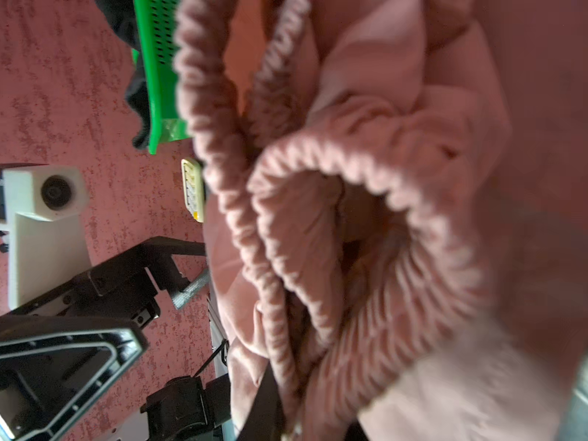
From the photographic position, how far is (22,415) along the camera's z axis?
0.124 m

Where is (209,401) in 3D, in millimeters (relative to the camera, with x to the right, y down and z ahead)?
(-129, 257, 384)

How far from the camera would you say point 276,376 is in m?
0.072

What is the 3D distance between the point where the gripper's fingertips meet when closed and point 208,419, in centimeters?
36.2

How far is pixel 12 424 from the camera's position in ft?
0.394

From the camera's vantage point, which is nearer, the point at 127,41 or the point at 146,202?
the point at 127,41

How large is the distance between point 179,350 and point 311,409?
76.6 centimetres

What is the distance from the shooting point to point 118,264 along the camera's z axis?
20.3cm

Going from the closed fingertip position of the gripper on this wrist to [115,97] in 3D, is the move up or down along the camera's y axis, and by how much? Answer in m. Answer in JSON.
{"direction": "up", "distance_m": 0.311}

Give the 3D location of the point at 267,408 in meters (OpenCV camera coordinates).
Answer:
(-0.007, 0.045, 0.064)

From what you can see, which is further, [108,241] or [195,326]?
[195,326]

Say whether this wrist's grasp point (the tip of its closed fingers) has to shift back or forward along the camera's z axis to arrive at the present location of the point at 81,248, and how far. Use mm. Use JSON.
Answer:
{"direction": "forward", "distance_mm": 96}

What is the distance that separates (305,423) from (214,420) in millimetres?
388

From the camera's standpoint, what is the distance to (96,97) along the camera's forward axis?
0.546 meters

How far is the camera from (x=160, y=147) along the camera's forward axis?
0.617m

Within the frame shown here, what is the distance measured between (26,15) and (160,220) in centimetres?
44.4

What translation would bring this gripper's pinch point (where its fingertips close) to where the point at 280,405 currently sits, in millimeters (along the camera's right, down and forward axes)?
(-3, -1, -27)

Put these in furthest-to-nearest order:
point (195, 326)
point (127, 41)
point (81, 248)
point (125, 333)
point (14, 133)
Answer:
point (195, 326) > point (14, 133) > point (127, 41) > point (81, 248) > point (125, 333)

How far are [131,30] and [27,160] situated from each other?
13.02 inches

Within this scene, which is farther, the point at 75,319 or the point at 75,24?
the point at 75,24

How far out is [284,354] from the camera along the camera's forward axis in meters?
0.072

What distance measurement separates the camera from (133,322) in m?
0.121

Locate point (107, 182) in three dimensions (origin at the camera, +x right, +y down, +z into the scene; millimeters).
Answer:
(-430, -83, 573)

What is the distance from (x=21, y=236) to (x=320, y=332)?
7.69 inches

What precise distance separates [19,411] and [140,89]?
0.340 m

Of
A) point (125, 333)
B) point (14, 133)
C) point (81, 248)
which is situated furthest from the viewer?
point (14, 133)

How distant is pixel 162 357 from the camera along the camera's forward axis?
0.678 m
